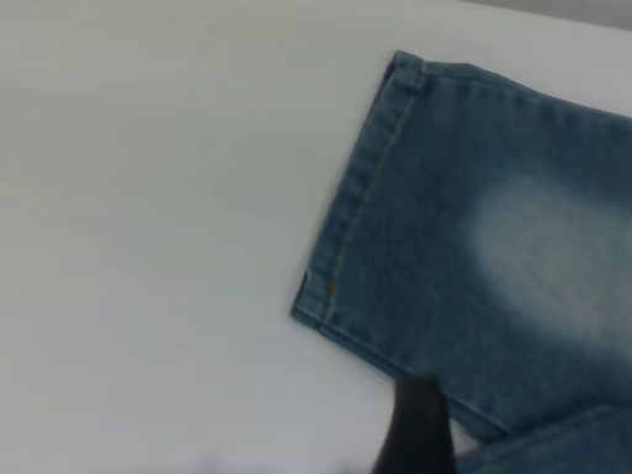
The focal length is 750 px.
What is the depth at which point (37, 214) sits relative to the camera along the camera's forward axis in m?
0.413

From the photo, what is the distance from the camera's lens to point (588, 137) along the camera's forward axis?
46.8 cm

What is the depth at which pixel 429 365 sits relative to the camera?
0.398m

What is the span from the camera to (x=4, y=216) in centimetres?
41.0

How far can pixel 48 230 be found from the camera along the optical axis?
411mm

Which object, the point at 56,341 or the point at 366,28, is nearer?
the point at 56,341

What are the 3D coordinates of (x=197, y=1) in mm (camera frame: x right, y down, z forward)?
(-72, -145, 476)

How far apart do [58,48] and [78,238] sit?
0.389 feet

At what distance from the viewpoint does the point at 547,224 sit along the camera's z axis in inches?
17.40

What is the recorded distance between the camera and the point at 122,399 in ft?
1.260

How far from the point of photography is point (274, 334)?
40.7 cm

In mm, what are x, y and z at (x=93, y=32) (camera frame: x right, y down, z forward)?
(-131, -120, 458)

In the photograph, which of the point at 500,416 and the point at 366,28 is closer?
the point at 500,416

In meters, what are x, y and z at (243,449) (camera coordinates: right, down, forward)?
(-0.037, 0.109, 0.383)

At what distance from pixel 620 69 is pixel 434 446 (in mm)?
468

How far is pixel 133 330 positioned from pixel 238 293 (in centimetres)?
5.8

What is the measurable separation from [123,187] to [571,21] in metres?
0.315

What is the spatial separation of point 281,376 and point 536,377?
0.453 ft

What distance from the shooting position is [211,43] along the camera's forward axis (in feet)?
1.533

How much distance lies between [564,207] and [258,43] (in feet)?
0.694
